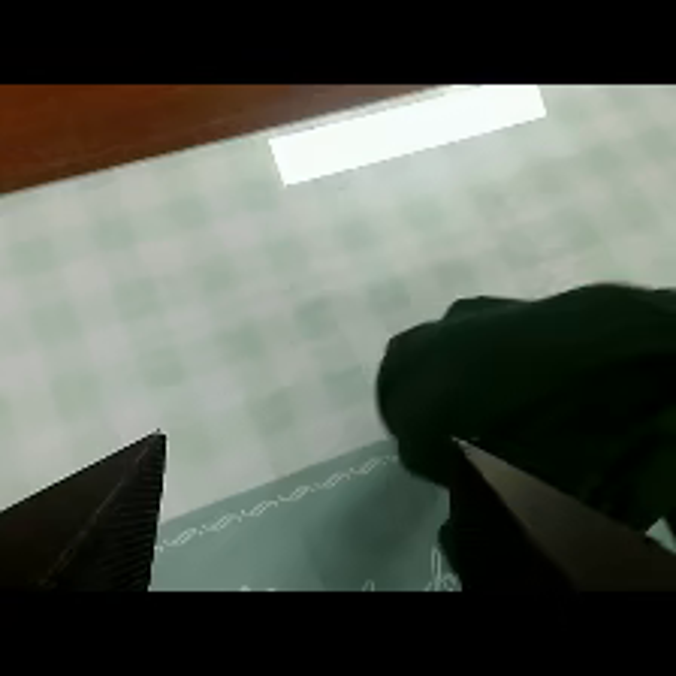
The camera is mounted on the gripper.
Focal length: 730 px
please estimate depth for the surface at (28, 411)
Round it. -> That's 0.62 m.
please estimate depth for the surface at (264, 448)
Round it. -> That's 0.63 m.
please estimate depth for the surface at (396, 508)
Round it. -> That's 0.62 m.
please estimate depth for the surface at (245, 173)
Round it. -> That's 0.74 m.
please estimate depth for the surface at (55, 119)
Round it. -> That's 0.74 m.
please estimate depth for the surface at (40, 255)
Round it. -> That's 0.68 m.
